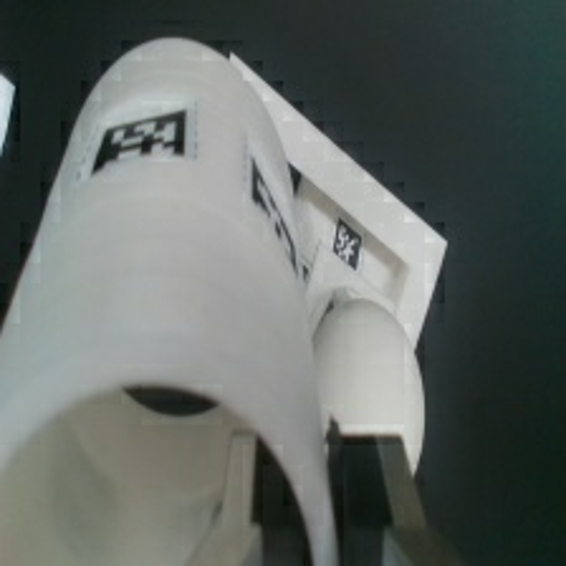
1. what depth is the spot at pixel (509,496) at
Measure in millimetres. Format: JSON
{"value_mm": 344}
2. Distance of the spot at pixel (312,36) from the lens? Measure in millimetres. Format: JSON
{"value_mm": 299}
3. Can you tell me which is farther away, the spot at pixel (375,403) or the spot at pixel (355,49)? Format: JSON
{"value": "spot at pixel (355,49)"}
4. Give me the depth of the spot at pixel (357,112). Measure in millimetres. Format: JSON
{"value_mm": 305}
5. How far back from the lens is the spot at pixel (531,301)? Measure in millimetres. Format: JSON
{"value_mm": 326}
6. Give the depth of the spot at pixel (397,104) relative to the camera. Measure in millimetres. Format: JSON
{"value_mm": 306}
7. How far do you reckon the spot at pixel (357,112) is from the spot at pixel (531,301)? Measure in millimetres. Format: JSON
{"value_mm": 168}
